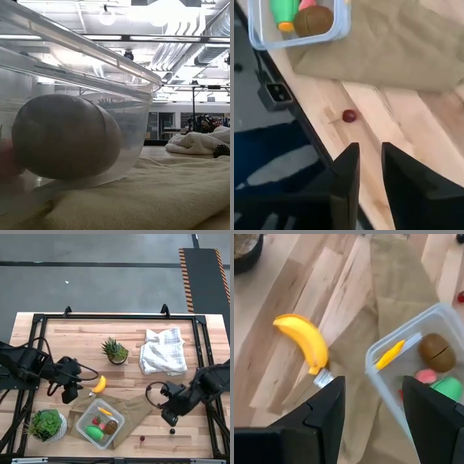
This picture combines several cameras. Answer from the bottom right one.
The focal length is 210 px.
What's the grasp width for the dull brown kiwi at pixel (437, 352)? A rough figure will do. 49 millimeters
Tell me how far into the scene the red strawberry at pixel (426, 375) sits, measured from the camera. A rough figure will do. 331 millimeters
